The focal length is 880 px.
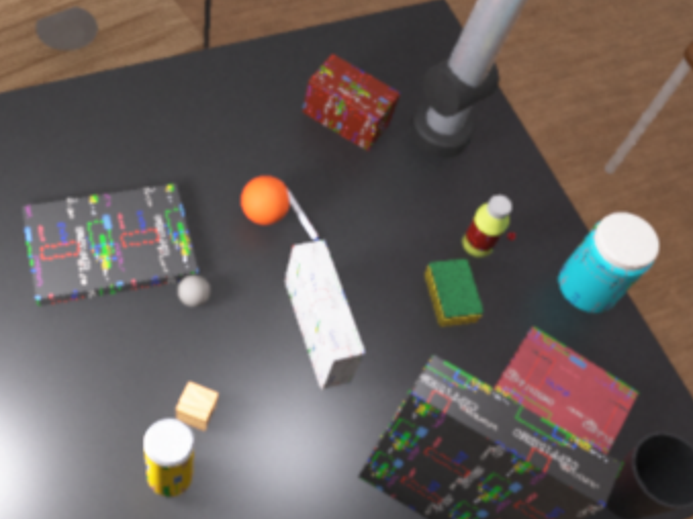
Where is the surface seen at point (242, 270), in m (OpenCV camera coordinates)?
(-0.144, 0.016, 1.202)

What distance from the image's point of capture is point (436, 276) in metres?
1.213

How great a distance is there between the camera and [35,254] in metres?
1.137

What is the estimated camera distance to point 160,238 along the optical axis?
118.2cm

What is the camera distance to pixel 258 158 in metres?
1.302

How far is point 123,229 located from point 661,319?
1561 mm

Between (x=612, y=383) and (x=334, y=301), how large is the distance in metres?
0.400

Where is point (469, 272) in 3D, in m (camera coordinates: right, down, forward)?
(0.169, 0.019, 1.226)

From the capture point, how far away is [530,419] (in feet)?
2.790

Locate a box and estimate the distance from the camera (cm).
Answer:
(350,101), 129.2 cm

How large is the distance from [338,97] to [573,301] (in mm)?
446

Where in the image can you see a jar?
(608,262)

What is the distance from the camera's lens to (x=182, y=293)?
1133 millimetres

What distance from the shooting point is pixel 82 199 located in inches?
46.92

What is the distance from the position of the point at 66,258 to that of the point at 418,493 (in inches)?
21.42

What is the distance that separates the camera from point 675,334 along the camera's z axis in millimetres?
2254
